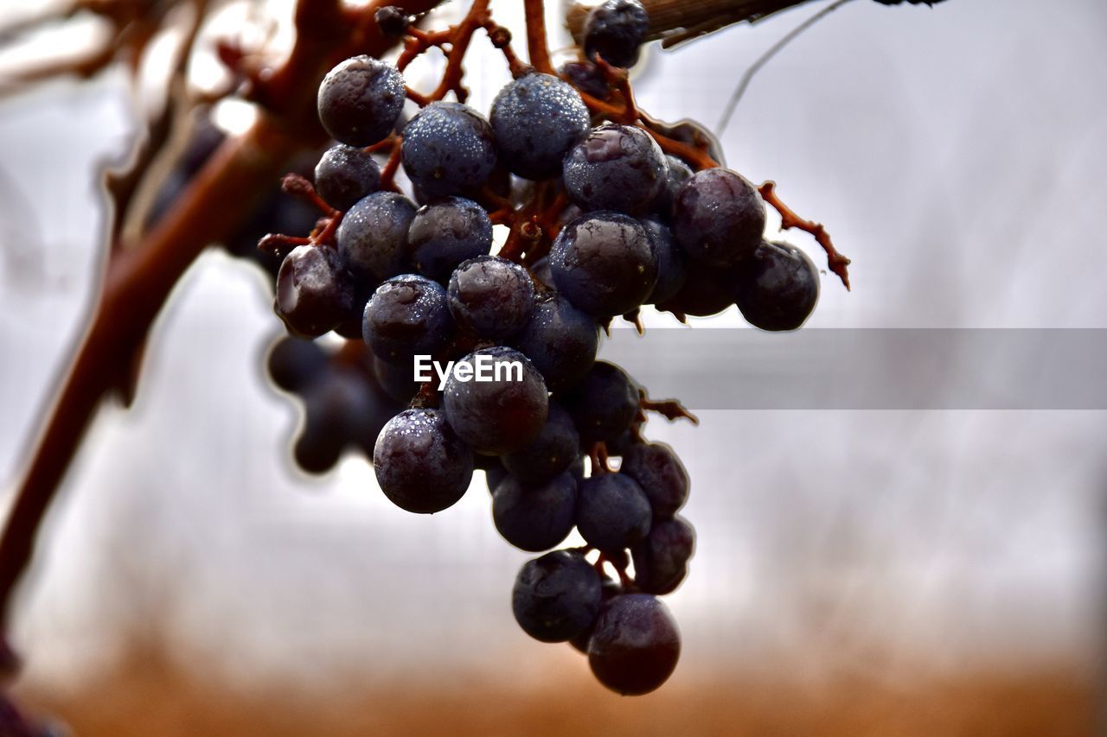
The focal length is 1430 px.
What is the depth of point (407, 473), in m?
0.177
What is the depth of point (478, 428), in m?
0.174
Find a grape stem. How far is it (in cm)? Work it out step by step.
Location: (810, 228)
Endpoints: (762, 185), (849, 290)
Size in pixels = √((849 − 762)² + (290 − 185)²) = 136 px
Physical size ≈ 1.9 cm
Distance = focal length × physical size / size in pixels = 1430 × 1.9 / 136 = 20.0 cm
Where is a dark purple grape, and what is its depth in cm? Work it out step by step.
Location: (496, 400)
Endpoints: (469, 354), (524, 446)
Size in pixels = √((524 − 469)² + (446 − 354)²) = 107 px
Physical size ≈ 1.3 cm
Distance = focal length × physical size / size in pixels = 1430 × 1.3 / 107 = 17.4 cm
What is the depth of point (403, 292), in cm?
18.1
